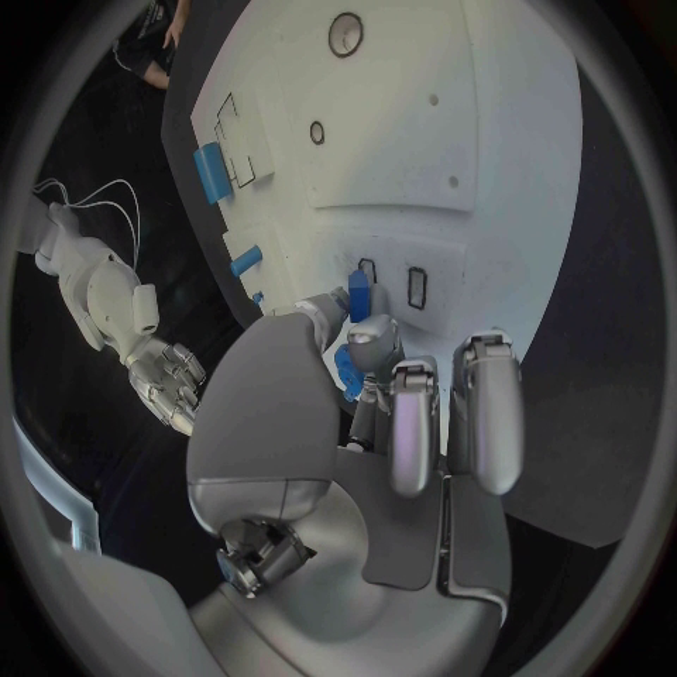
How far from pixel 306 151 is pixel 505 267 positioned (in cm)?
13.8

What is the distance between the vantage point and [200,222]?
0.39 meters

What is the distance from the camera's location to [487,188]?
63mm

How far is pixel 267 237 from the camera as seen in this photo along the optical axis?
19.7 centimetres

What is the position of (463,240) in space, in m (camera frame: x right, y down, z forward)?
(0.066, -0.043, 0.085)

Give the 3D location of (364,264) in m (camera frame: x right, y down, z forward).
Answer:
(0.016, -0.043, 0.131)

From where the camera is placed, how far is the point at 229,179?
0.19m

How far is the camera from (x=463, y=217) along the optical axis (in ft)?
0.26

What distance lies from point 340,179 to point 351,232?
30 millimetres

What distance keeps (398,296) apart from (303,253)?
104 millimetres

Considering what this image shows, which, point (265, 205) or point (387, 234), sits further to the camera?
point (265, 205)

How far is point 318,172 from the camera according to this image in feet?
0.37

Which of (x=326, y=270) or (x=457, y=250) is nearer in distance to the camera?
(x=457, y=250)

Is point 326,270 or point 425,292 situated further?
point 326,270

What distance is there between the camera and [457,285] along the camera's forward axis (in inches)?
3.81

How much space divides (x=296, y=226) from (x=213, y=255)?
0.44 m

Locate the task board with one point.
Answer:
[467, 127]

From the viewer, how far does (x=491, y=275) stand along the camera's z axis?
0.08 metres
